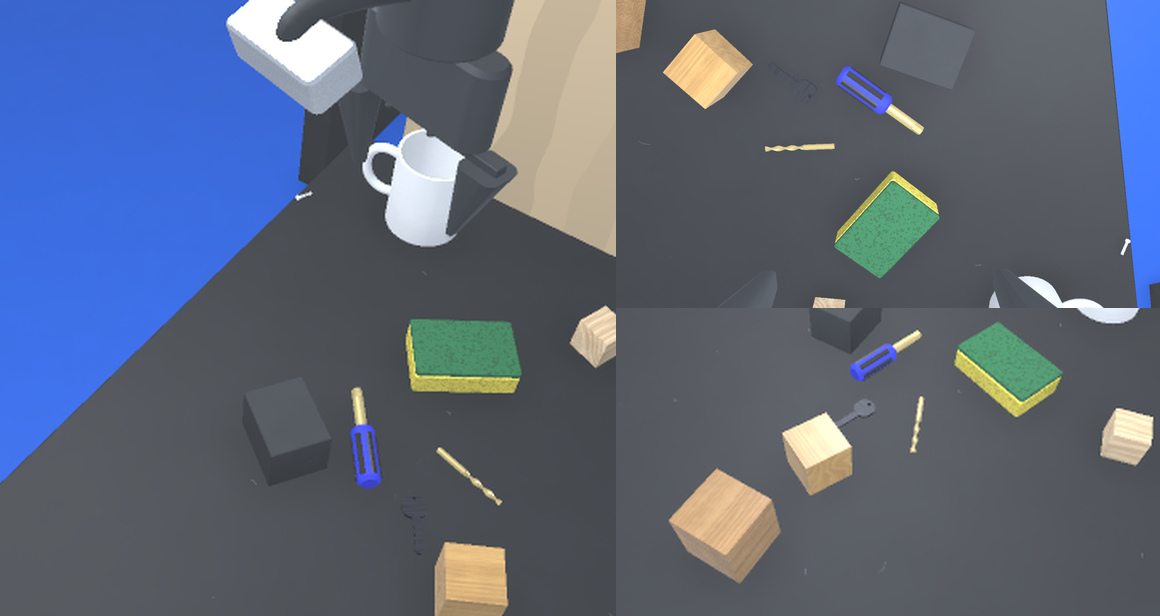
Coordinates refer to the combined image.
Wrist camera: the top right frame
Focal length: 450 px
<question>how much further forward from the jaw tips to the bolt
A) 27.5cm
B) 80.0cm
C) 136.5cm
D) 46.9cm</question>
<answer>A</answer>
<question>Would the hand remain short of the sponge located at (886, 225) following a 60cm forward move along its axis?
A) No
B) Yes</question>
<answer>A</answer>
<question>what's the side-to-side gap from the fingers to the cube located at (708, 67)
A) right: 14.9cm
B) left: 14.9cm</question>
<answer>B</answer>
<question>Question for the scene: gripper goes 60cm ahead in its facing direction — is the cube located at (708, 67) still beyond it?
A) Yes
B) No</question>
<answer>B</answer>
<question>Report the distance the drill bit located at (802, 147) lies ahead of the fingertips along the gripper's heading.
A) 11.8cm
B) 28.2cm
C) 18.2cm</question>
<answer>B</answer>
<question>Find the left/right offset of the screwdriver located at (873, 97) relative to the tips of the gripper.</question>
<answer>Left: 1.0cm</answer>
